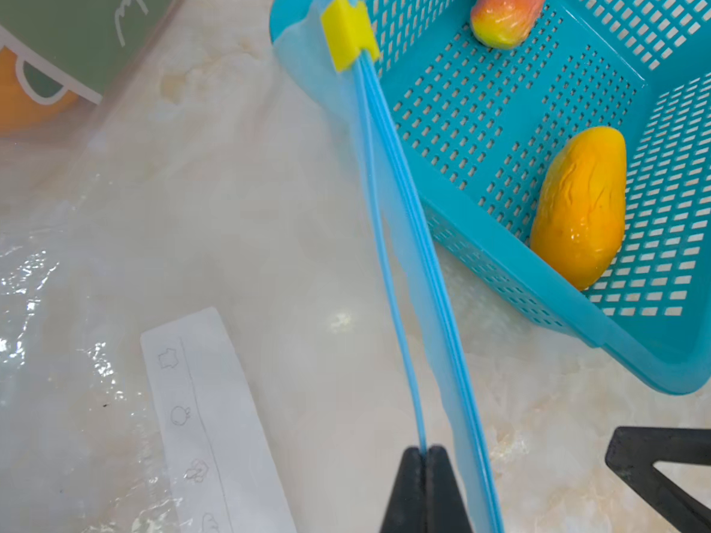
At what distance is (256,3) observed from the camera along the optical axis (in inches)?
11.43

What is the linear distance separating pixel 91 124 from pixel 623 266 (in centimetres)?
33.7

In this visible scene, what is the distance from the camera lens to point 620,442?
0.131 metres

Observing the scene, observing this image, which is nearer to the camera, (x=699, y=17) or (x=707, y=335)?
(x=707, y=335)

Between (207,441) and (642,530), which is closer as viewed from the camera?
(207,441)

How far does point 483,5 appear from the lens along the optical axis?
284 mm

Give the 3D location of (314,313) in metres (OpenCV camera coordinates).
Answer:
(-0.022, 0.025, 0.252)

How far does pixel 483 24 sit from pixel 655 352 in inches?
9.61

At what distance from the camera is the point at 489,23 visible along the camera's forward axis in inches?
11.18

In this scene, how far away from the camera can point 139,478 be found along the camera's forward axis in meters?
0.220

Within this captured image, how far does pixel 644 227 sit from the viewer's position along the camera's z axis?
25.5cm

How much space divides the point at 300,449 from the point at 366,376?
50 mm

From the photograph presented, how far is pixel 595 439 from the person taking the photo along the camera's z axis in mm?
267

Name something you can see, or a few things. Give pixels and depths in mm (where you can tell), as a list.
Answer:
- clear zip-top bag (406, 217)
- yellow mango (583, 205): 241 mm

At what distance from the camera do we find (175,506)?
22.0cm

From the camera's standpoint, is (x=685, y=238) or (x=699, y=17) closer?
(x=685, y=238)

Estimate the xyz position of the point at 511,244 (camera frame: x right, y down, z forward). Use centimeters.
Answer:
(6.8, -0.9, 16.5)

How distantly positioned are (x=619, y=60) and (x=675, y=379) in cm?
32.2
